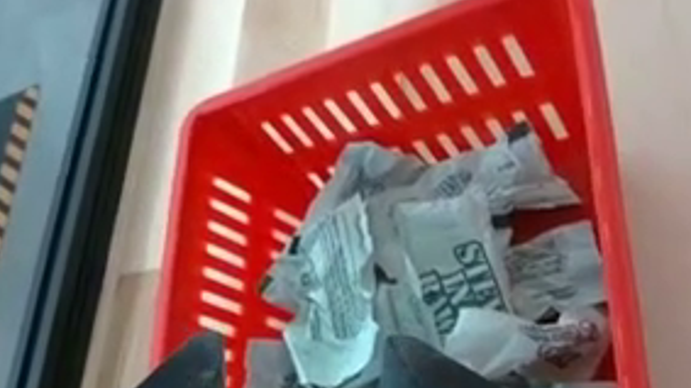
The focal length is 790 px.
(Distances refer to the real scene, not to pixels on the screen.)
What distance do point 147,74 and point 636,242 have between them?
8.76 inches

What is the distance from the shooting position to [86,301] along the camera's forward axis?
295 millimetres

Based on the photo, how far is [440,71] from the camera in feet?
0.668

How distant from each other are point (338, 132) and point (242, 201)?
0.113 feet

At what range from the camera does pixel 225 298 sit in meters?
0.216

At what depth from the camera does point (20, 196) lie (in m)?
1.938

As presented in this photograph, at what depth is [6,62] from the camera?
225.3 cm

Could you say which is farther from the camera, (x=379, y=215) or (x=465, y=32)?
(x=379, y=215)

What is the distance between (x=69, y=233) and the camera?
30.0 centimetres

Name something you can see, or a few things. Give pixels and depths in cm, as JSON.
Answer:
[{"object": "small red latticed plastic basket", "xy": [538, 30], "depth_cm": 19.0}]

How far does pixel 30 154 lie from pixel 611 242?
203.0cm

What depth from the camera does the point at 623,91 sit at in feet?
0.734

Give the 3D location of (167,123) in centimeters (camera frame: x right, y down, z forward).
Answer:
(-7.5, -2.9, 32.4)

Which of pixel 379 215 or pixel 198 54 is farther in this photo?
pixel 198 54

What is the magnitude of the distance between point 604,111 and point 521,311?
2.31 inches

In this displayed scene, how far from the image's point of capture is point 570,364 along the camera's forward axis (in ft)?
0.569

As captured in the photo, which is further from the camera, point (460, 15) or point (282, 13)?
point (282, 13)

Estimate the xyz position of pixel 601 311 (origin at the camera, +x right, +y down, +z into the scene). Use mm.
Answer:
(58, 27, 190)
